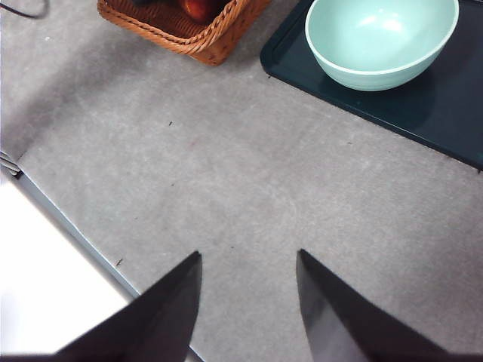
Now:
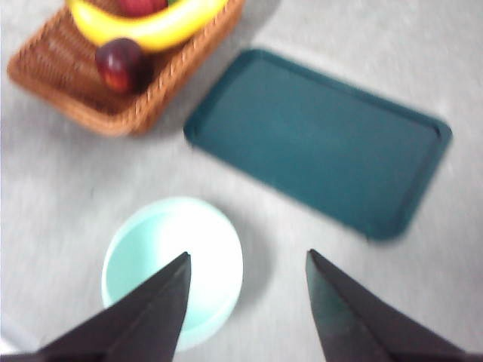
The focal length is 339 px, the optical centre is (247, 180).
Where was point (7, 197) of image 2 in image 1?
[97, 127]
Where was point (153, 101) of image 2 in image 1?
[229, 16]
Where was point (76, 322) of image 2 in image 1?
[151, 241]
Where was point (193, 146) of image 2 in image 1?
[270, 75]
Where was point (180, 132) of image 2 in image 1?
[257, 61]
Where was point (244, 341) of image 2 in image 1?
hidden
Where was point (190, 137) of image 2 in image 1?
[267, 66]
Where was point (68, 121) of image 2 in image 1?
[151, 58]
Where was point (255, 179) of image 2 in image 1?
[338, 104]
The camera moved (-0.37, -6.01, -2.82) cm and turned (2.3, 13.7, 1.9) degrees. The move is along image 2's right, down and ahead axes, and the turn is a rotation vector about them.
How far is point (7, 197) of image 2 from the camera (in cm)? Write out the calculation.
In image 1: (97, 127)
Lens distortion: small
With the camera's turn undone = (97, 127) rotated by (-2.3, -13.7, -1.9) degrees = (-14, 141)
Shift in y = 141 - 197 = -56 px
Pixels from centre = 141 - 180 = -39 px
Depth = (focal length * move down - pixels from centre * move ahead) / shift = (339 * (-6.01) - (-39) * (-2.82)) / (-56) = (-2037.39 - 109.98) / (-56) = -2147.37 / (-56) = 38.3 cm
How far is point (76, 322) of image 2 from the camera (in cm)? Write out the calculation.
In image 1: (151, 241)
Lens distortion: small
With the camera's turn undone = (151, 241) rotated by (-2.3, -13.7, -1.9) degrees = (56, 267)
Shift in y = 267 - 322 = -55 px
Pixels from centre = 267 - 180 = 87 px
Depth = (focal length * move down - pixels from centre * move ahead) / shift = (339 * (-6.01) - 87 * (-2.82)) / (-55) = (-2037.39 - (-245.34)) / (-55) = -1792.05 / (-55) = 32.6 cm
